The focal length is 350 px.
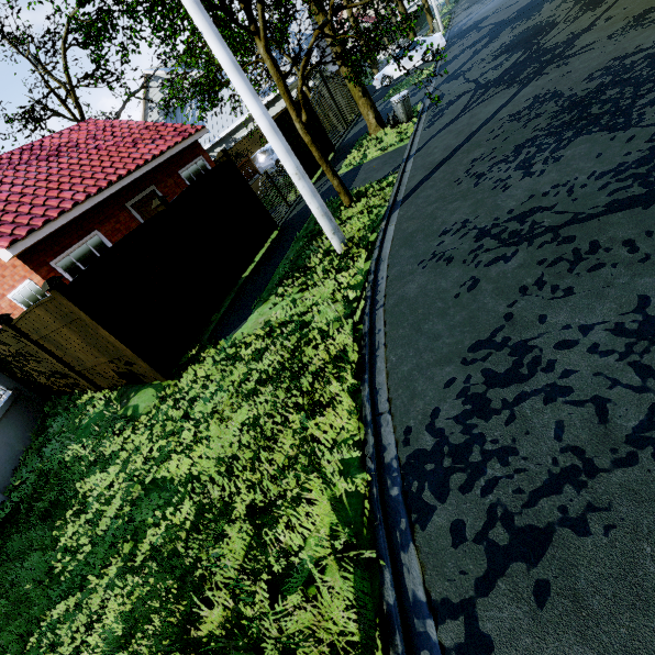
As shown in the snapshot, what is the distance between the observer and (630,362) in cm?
273

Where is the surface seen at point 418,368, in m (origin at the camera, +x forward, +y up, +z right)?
(3.93, -0.46, 1.02)

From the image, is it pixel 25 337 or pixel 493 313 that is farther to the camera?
pixel 25 337

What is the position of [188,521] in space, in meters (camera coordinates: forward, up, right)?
(3.99, -2.19, -1.56)

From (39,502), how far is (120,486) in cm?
225

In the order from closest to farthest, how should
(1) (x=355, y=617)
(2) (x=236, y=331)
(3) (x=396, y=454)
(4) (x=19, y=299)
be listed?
(1) (x=355, y=617), (3) (x=396, y=454), (2) (x=236, y=331), (4) (x=19, y=299)

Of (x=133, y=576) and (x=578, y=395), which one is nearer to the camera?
(x=578, y=395)

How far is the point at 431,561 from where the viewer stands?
8.32ft

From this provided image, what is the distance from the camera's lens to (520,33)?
13.4 metres

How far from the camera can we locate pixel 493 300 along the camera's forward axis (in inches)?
159

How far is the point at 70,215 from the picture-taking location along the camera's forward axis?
11.0m

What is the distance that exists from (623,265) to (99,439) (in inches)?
334

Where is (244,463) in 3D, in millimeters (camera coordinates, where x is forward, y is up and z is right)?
(4210, -1620, -986)

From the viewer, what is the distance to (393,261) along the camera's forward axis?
6.03 metres

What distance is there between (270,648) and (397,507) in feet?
4.50

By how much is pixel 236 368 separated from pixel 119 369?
118 inches

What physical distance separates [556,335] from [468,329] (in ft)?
2.87

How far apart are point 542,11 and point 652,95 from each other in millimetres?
13347

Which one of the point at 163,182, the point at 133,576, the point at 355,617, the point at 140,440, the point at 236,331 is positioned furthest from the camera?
the point at 163,182

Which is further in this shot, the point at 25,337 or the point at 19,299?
the point at 19,299

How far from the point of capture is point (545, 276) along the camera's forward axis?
152 inches

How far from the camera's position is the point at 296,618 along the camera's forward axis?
8.60ft

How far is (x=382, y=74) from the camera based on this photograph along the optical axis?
21.9m
